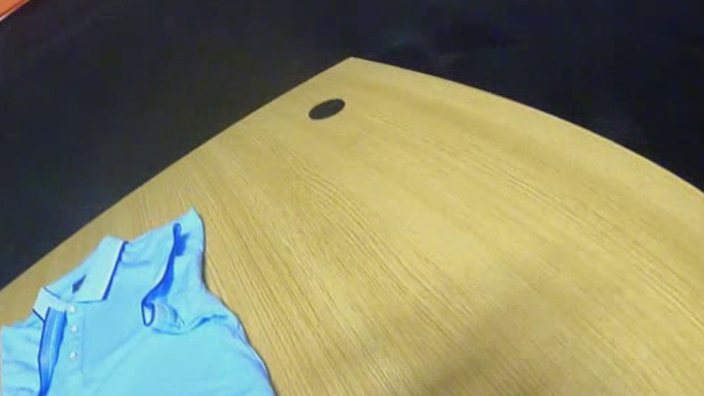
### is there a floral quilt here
nope

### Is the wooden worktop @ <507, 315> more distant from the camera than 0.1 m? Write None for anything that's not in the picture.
yep

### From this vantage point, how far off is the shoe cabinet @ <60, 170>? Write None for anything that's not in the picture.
None

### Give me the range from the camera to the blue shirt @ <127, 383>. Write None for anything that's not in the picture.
about 0.287 m

